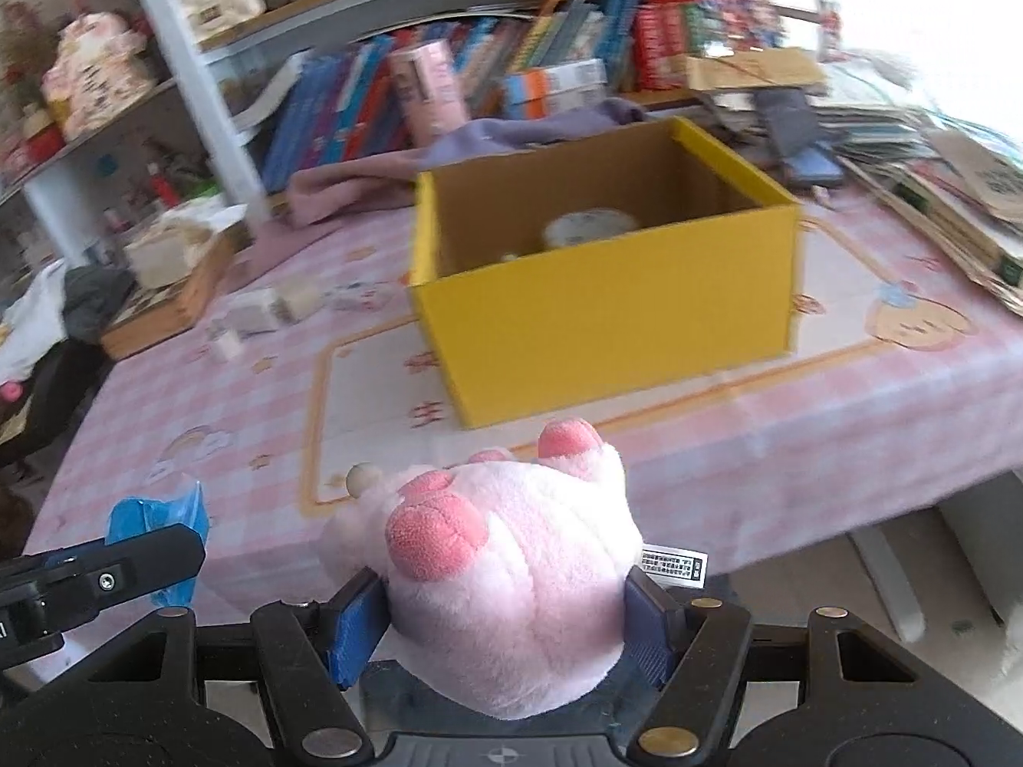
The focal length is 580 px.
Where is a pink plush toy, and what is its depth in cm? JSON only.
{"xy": [503, 561], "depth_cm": 11.2}
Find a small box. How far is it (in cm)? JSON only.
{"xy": [691, 294], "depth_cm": 33.5}
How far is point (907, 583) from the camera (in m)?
0.906
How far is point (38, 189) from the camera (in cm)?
72.2
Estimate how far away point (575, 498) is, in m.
0.123
